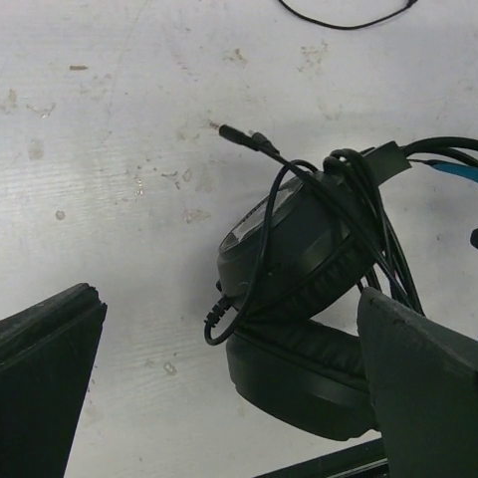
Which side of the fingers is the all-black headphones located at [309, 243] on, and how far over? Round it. right 0.04 metres
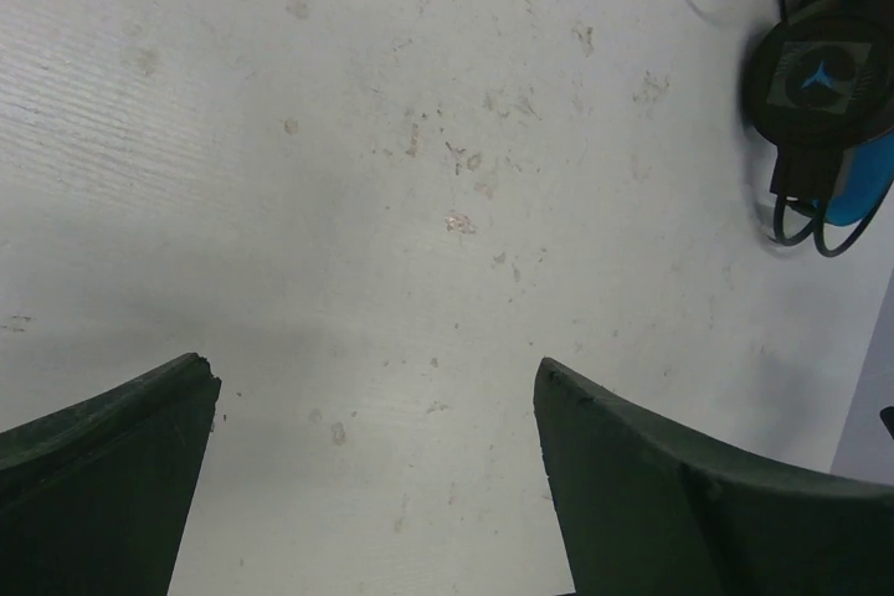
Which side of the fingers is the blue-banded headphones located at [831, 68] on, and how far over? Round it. right 0.29 metres
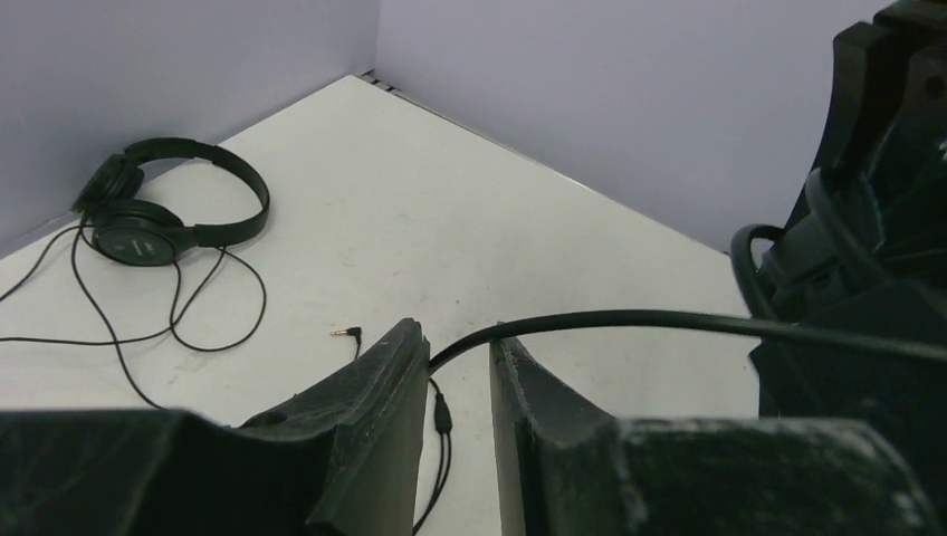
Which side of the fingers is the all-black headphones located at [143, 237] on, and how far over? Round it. left 0.29 metres
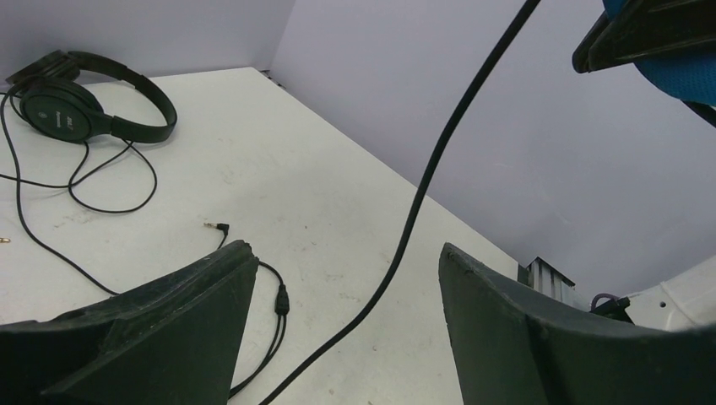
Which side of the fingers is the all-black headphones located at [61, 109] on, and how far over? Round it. left 0.31 metres
